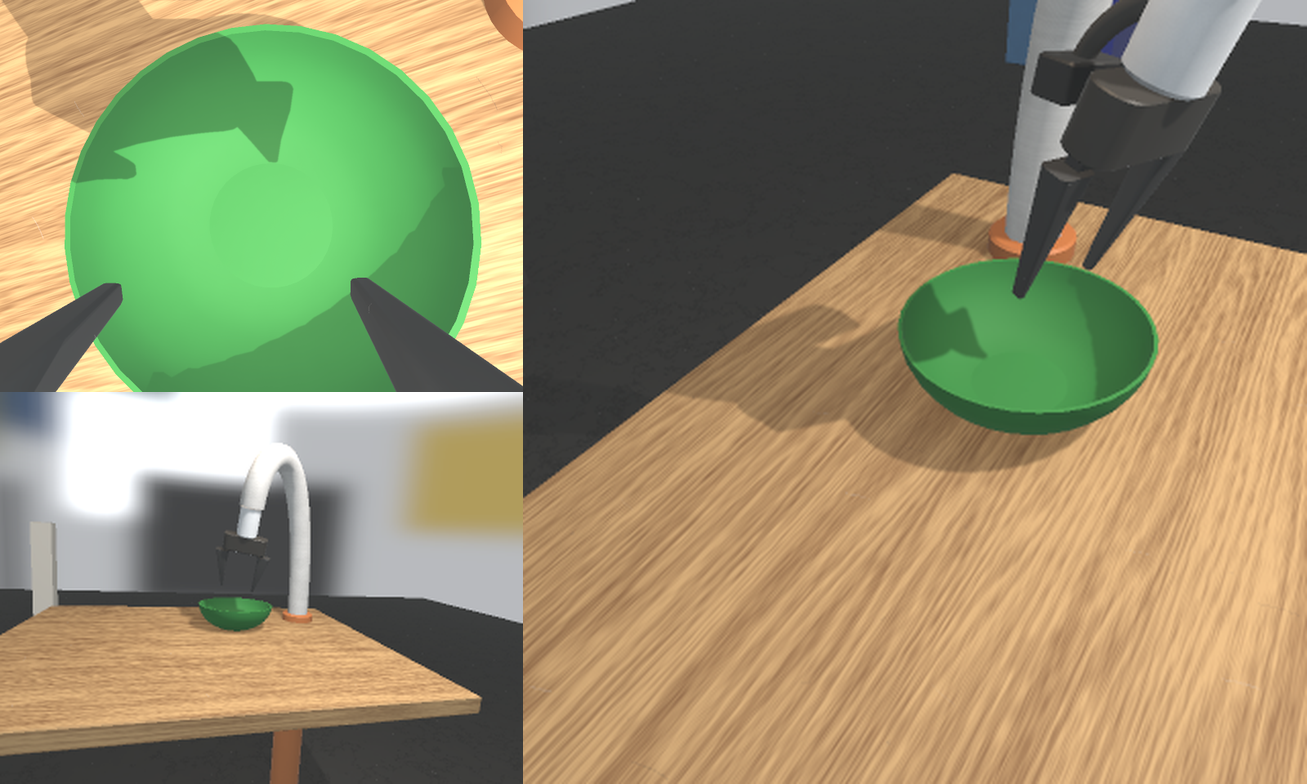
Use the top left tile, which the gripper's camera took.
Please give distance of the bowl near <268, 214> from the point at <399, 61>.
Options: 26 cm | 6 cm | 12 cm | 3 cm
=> 12 cm
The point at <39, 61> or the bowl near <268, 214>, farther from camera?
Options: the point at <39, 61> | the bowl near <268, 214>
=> the point at <39, 61>
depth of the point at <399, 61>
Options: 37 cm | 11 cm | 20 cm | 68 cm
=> 20 cm
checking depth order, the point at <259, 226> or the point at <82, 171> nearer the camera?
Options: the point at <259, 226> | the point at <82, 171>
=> the point at <82, 171>
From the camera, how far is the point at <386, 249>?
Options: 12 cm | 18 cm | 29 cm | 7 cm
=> 18 cm
